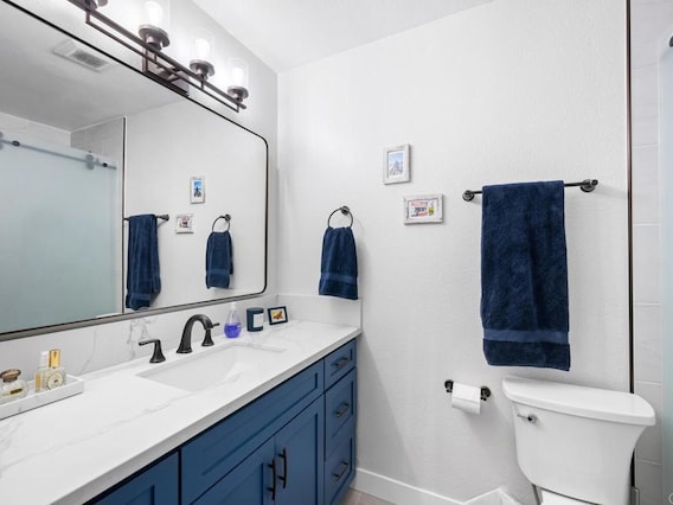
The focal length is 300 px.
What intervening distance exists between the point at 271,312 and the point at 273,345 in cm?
39

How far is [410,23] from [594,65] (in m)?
0.84

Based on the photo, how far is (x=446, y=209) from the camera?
1.47 metres

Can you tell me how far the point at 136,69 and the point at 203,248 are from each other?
2.50 ft

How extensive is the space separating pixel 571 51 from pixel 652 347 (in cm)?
122

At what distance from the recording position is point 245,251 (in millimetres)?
1694

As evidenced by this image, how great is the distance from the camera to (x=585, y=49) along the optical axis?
1.23m

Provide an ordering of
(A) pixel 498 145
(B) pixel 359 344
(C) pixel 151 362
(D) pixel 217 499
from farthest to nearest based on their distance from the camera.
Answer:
(B) pixel 359 344 > (A) pixel 498 145 > (C) pixel 151 362 > (D) pixel 217 499

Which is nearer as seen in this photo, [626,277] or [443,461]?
[626,277]

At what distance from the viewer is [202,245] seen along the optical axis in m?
1.47

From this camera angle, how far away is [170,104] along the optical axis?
1.30m

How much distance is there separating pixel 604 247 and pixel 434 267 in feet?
2.19

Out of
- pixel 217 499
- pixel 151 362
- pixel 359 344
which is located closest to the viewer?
pixel 217 499

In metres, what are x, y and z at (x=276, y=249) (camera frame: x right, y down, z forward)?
(-0.38, -0.02, 1.94)

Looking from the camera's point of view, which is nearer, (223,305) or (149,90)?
(149,90)

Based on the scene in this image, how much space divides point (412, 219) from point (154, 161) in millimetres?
1189

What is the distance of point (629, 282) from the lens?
3.84ft

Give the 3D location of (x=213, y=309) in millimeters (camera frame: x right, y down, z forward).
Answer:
(-612, 287, 1515)

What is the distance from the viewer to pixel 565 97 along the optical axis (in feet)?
4.15

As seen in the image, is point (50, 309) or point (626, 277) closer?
point (50, 309)

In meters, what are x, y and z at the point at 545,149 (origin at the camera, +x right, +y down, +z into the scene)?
(0.90, -0.44, 1.30)

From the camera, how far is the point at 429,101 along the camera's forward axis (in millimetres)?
1516

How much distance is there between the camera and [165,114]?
4.22 feet
